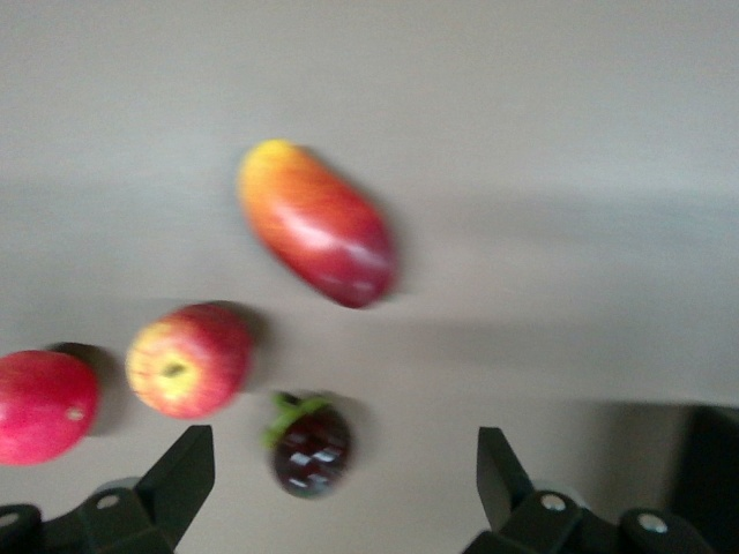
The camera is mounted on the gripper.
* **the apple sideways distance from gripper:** 9.8 centimeters to the left
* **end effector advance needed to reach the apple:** 10.0 centimeters
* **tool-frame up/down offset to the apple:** 0.8 centimeters up
